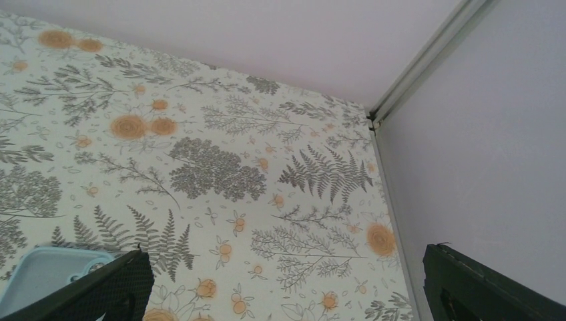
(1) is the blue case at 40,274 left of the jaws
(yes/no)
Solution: Yes.
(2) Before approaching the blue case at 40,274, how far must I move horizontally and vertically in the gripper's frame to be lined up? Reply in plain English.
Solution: The in-plane displacement from the gripper axis to the blue case at 40,274 amounts to 8.7 inches to the left and 4.9 inches down.
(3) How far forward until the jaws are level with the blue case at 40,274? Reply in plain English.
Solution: The along-axis distance from the fingertips to the blue case at 40,274 works out to 4.2 inches.
